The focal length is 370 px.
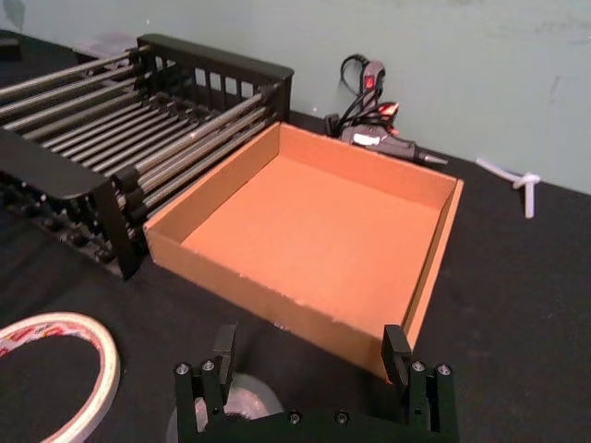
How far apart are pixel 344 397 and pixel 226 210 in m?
0.194

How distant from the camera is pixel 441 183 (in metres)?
0.346

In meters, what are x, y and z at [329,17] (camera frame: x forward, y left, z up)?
(0.423, -0.037, 0.246)

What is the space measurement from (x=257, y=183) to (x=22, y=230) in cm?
21.1

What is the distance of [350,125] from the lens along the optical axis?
1.393 ft

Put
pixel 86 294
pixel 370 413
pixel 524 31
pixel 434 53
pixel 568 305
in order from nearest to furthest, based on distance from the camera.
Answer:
pixel 370 413, pixel 86 294, pixel 568 305, pixel 524 31, pixel 434 53

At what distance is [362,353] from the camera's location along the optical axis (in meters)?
0.224

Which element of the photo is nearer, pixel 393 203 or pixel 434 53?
pixel 393 203

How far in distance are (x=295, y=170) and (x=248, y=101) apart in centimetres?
9.1

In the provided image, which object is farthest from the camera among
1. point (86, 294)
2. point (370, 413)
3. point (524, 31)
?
point (524, 31)

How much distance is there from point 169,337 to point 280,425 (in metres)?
0.144

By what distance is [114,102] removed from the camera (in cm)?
43.5

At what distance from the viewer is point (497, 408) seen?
22.1 centimetres

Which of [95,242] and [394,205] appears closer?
[95,242]

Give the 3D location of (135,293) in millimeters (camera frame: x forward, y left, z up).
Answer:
(267, 120, -50)

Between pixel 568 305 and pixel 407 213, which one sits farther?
pixel 407 213

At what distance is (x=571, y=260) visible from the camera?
1.060 feet

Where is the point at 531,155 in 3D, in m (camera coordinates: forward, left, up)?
(0.407, -0.264, 0.081)

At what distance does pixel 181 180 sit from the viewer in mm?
299

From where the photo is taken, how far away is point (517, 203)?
15.06 inches

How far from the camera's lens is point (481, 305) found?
27.8 cm

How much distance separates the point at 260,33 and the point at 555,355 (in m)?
0.472

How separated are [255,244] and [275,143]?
0.467 ft
